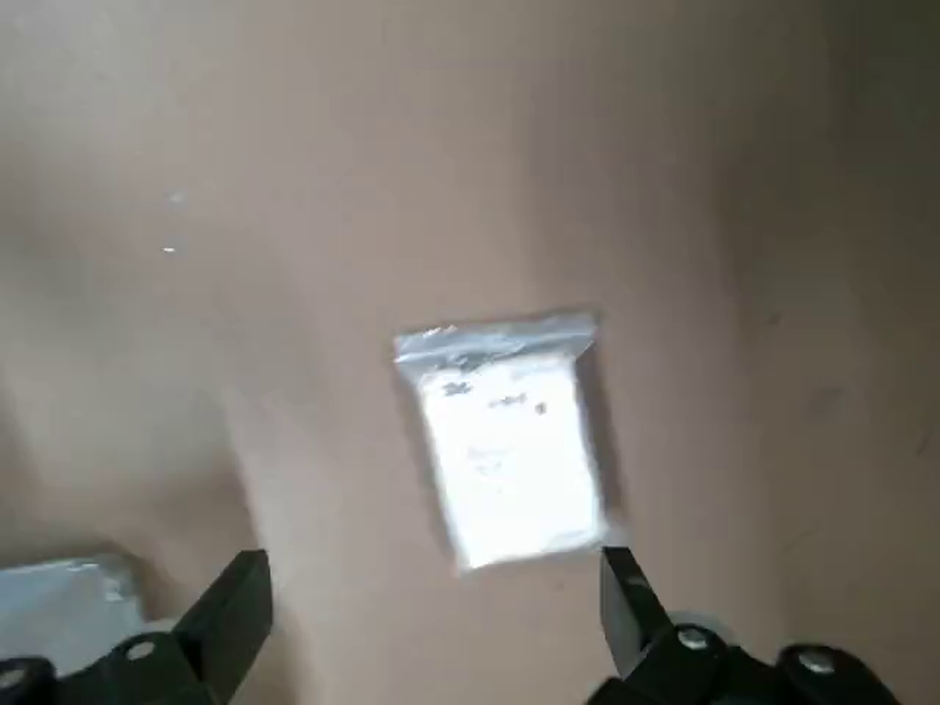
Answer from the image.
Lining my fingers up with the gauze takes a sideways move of 28 millimeters right.
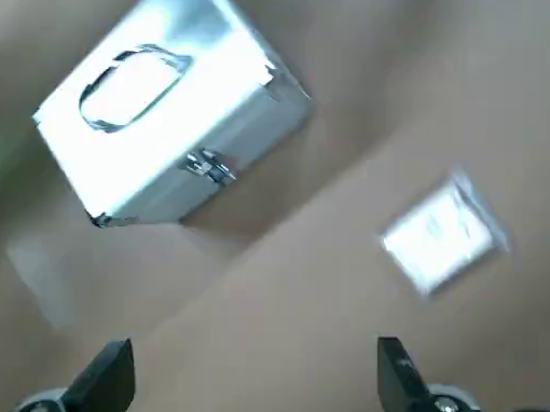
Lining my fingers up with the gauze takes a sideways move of 187 millimeters right.
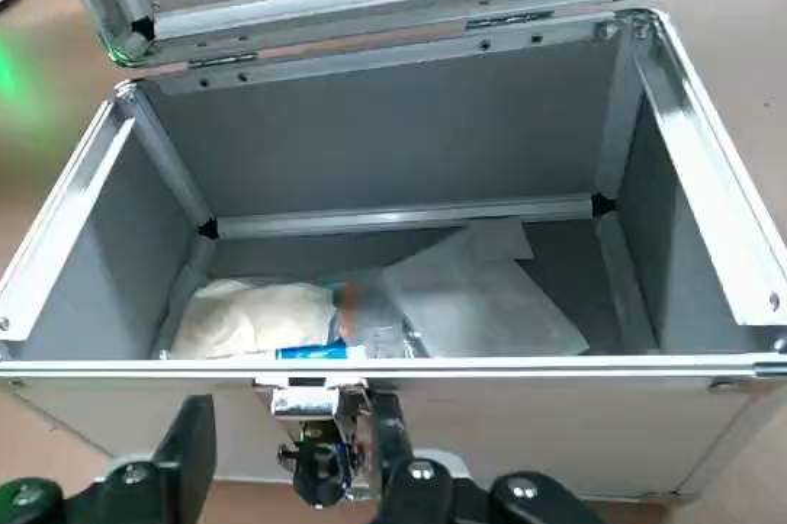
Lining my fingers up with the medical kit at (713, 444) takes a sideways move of 120 millimeters right.
